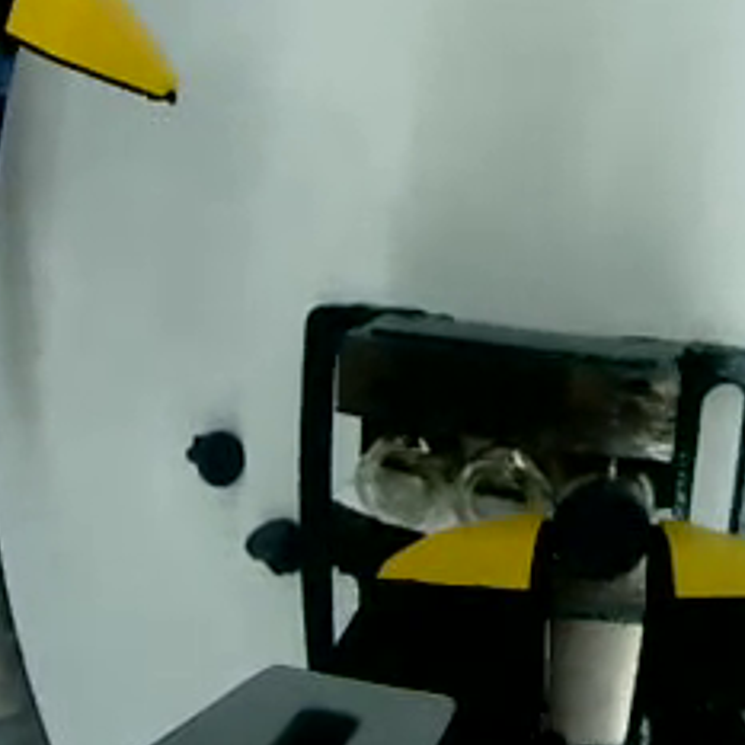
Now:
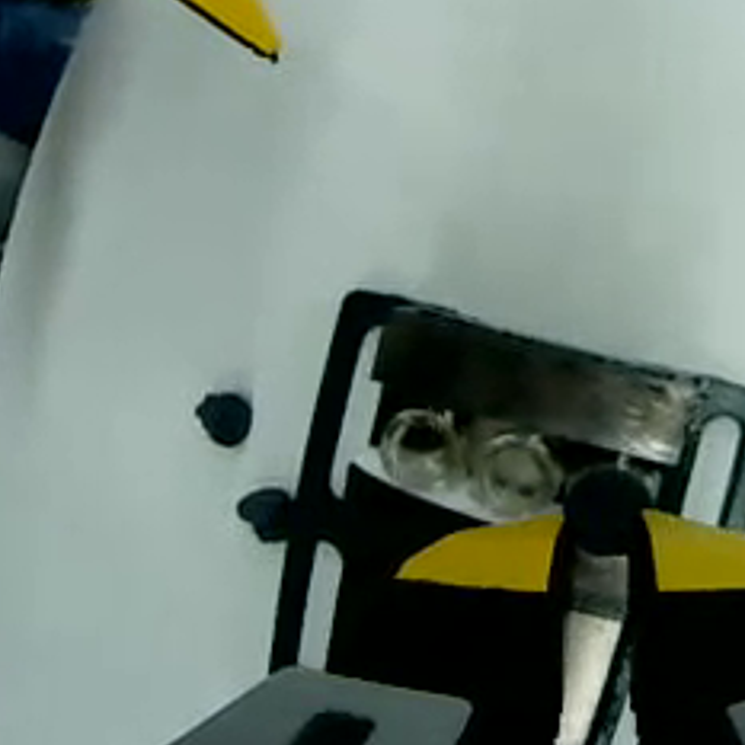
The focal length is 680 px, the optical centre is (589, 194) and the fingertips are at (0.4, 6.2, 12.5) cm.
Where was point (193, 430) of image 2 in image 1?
[188, 474]
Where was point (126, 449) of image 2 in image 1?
[131, 498]
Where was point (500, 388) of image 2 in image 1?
[478, 402]
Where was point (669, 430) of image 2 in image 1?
[658, 427]
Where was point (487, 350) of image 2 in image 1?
[458, 363]
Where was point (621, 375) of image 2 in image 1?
[600, 373]
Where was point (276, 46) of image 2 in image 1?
[172, 84]
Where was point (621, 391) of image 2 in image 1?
[602, 390]
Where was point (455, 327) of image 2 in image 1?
[420, 344]
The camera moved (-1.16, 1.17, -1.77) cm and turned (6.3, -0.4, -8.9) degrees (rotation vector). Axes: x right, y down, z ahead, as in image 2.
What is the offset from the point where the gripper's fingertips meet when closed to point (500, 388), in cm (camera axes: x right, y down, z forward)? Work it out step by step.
Match in image 1: (478, 402)
Lens distortion: small
Corrected for the turn = (478, 402) rotated by (-6.3, 0.4, 8.9) degrees = (441, 466)
Parallax in y = 466 − 388 = 78 px
Pixels from centre = 466 − 194 = 272 px
Depth = (focal length × move down − pixels from centre × move ahead) ÷ parallax = (680 × 1.17 − 272 × (-1.77)) ÷ 78 = (795.6 − (-481.44)) ÷ 78 = 1277.04 ÷ 78 = 16.4 cm
Right of the camera = (x − centre x) × depth ÷ focal length = (500 − 589) × 16.4 ÷ 680 = -2.1 cm
Down from the camera = (y − centre y) × depth ÷ focal length = (388 − 194) × 16.4 ÷ 680 = 4.7 cm
Offset = (right, down, depth) − fingertips = (-2.1, 4.7, 16.4) − (0.4, 6.2, 12.5) = (-2.5, -1.5, 3.9) cm
Between the fingers? no
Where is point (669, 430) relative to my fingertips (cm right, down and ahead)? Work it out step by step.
Match in image 1: (658, 427)
Lens distortion: small
Corrected for the turn = (658, 427) rotated by (-6.3, 0.4, 8.9) degrees = (621, 523)
Parallax in y = 523 − 430 = 93 px
Pixels from centre = 523 − 194 = 329 px
Depth = (focal length × move down − pixels from centre × move ahead) ÷ parallax = (680 × 1.17 − 329 × (-1.77)) ÷ 93 = (795.6 − (-582.33)) ÷ 93 = 1377.93 ÷ 93 = 14.8 cm
Right of the camera ≈ 1.8 cm
Down from the camera ≈ 5.4 cm
Offset = (right, down, depth) − fingertips = (1.8, 5.4, 14.8) − (0.4, 6.2, 12.5) = (1.4, -0.8, 2.3) cm
Between the fingers? no
